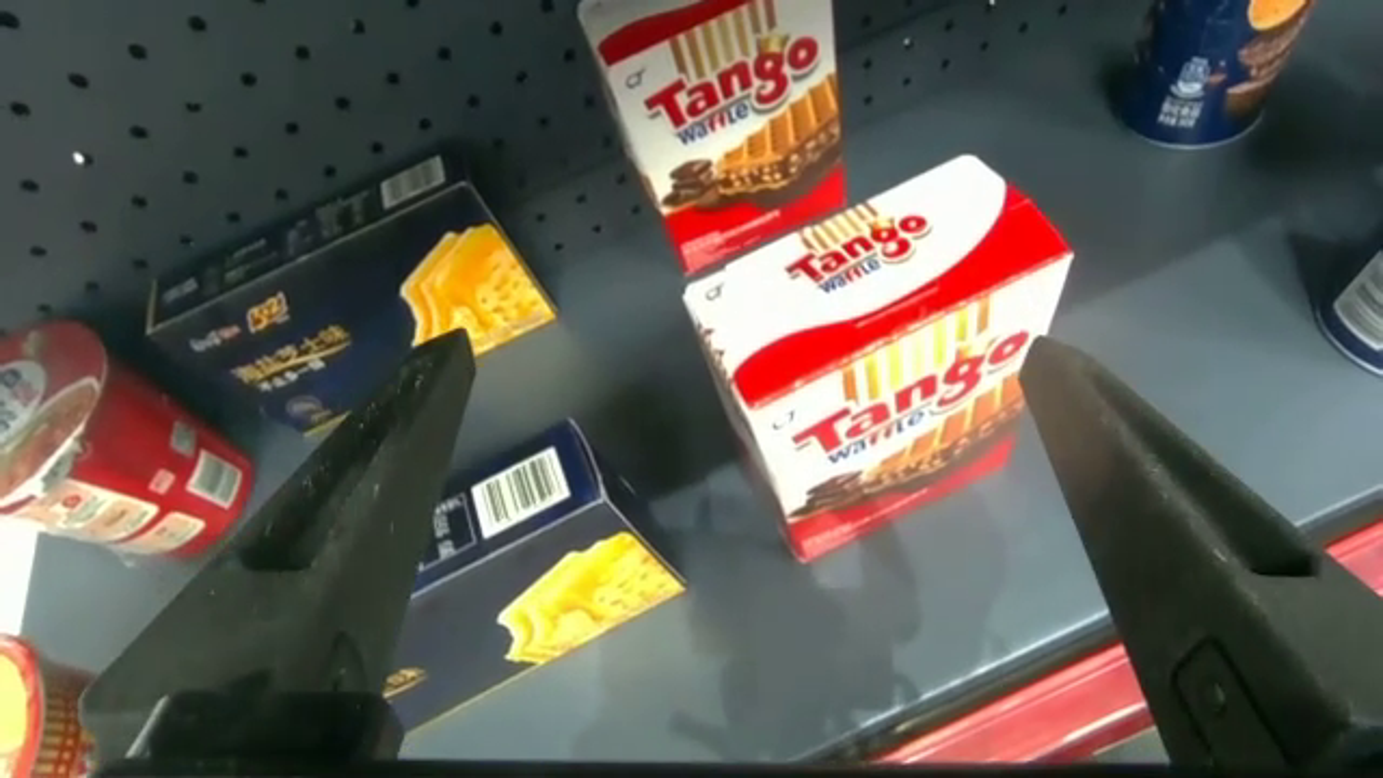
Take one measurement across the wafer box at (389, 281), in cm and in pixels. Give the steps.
True size ≈ 16.1 cm
Edge pixels: (199, 373), (501, 229)
Apparent size = √((501 − 199)² + (373 − 229)²) = 335 px
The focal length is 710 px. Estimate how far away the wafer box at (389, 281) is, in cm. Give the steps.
Depth = focal length × true size / apparent size = 710 × 16.1 / 335 = 34.1 cm
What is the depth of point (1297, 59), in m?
0.373
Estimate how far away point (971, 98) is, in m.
0.409
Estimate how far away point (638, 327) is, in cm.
38.7
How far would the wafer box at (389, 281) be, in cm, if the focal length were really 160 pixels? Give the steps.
Depth = focal length × true size / apparent size = 160 × 16.1 / 335 = 7.7 cm
